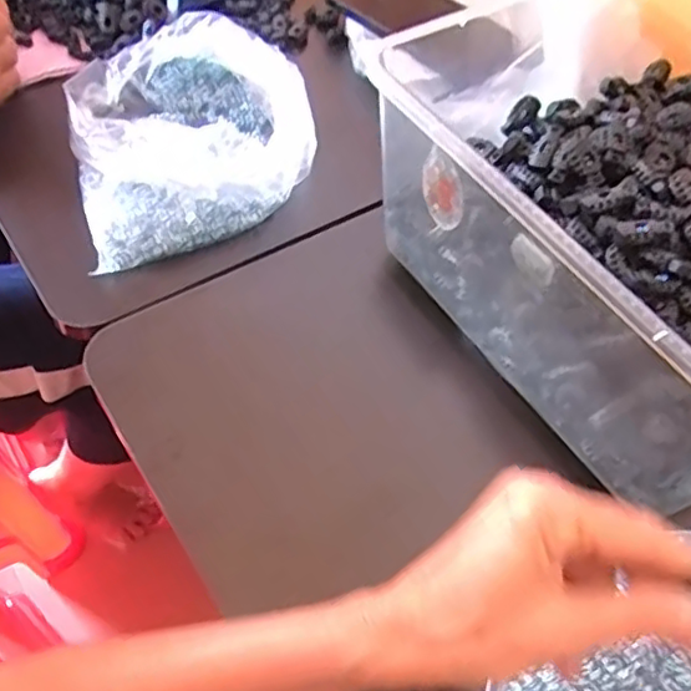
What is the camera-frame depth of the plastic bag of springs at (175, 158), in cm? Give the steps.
Edge pixels: (78, 167), (308, 95)
True span parallel to the image plane ≈ 18.3 cm
Span in pixels = √((308 - 78)² + (167 - 95)²) = 241 px
Focal length ≈ 720 px
Depth = focal length · true span / span in pixels = 720 · 18.3 / 241 = 54.7 cm
